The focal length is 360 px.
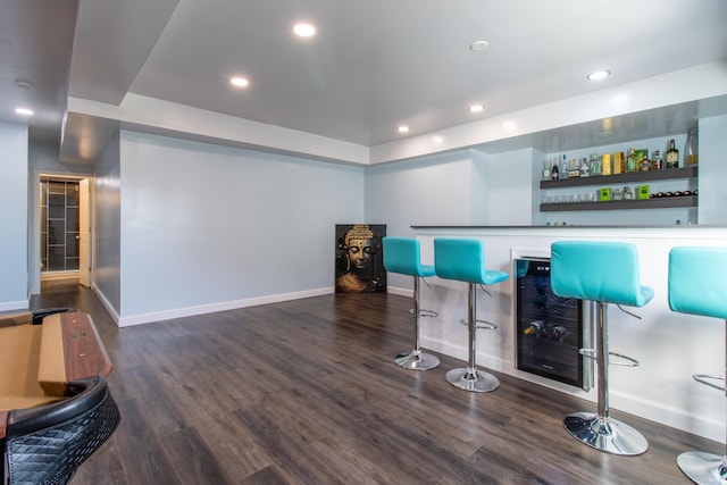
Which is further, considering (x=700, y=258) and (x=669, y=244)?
(x=669, y=244)

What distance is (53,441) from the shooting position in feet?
2.51

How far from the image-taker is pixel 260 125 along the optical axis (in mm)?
5059

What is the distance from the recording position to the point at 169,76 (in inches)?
139

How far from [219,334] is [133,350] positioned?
2.71ft

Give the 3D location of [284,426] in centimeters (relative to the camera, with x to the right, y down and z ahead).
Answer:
(-49, 114, 221)

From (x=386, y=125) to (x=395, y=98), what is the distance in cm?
106

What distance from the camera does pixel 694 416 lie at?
2104mm

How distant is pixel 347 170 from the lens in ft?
22.2

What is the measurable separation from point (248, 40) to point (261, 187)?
113 inches

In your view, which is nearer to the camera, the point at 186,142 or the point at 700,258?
the point at 700,258

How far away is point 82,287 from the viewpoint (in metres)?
7.23

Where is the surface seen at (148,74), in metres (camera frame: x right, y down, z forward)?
(-2.09, -1.64, 3.47)

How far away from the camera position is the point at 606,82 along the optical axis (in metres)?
3.64

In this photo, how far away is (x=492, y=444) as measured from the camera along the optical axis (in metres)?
2.03

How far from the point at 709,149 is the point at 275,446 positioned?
16.5 ft

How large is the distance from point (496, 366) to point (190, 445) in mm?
2345

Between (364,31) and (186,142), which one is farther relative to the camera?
(186,142)

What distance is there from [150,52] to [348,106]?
218cm

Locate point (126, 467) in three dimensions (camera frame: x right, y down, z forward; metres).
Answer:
(-1.21, 1.15, 1.83)

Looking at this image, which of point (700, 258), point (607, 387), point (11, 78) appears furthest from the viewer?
point (11, 78)

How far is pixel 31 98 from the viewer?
400 centimetres

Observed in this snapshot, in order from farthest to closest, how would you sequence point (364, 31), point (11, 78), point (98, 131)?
point (98, 131)
point (11, 78)
point (364, 31)
